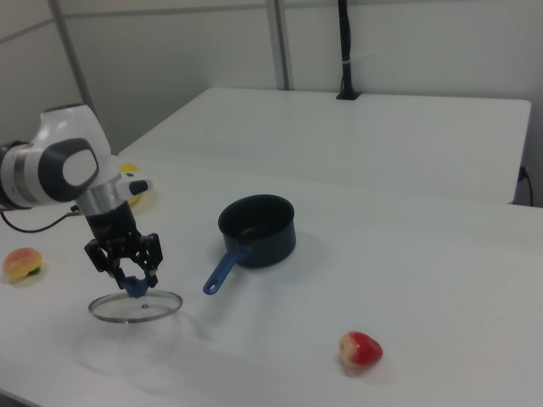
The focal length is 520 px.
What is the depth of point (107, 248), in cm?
92.1
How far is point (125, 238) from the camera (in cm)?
91.1
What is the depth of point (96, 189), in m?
0.842
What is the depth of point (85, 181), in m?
0.777
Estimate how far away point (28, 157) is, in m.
0.740
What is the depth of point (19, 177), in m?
0.740
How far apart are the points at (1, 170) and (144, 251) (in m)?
0.287
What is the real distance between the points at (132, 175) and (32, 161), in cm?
19.2
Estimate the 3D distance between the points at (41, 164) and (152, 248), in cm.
25.1
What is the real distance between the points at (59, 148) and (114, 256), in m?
0.255
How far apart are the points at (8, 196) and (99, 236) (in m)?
0.171
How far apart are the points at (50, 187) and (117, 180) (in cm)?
14.3
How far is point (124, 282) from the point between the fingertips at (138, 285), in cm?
3.0
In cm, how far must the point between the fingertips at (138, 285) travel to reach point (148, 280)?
4.0
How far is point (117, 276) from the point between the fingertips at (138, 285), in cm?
4.2
